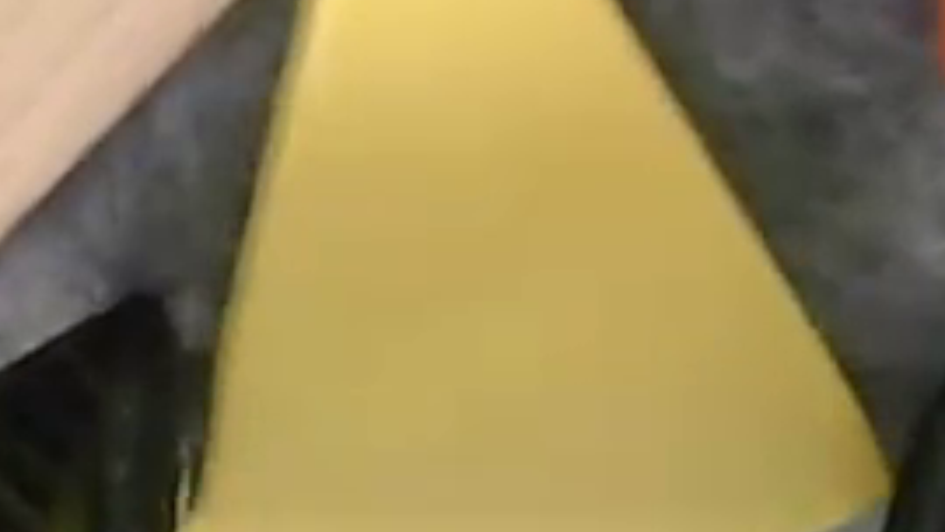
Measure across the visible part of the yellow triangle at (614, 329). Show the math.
Physical span ≈ 4.3 cm
Opposite edges: (244, 242), (850, 385)
Apparent span = √((850 − 244)² + (385 − 242)²) = 623 px
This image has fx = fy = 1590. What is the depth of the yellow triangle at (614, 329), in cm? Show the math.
Depth = focal length × physical span / apparent span = 1590 × 4.3 / 623 = 11.0 cm
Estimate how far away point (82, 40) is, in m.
0.099
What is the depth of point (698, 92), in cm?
10.6
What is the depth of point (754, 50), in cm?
10.5
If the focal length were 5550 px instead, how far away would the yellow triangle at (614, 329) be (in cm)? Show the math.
Depth = focal length × physical span / apparent span = 5550 × 4.3 / 623 = 38.3 cm
